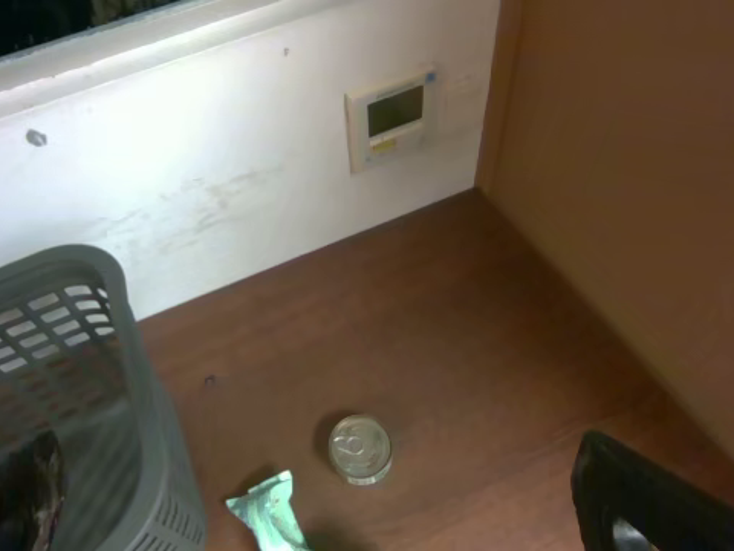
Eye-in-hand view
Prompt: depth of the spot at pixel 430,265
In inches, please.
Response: ~30.7 inches

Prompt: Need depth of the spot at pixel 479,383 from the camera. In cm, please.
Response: ~66.3 centimeters

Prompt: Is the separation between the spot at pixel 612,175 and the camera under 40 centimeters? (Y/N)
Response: N

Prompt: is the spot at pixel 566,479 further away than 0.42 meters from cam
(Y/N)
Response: Y

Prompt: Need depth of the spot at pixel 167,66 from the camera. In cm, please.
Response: ~48.6 centimeters

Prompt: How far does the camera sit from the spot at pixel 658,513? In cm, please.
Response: ~7.5 centimeters

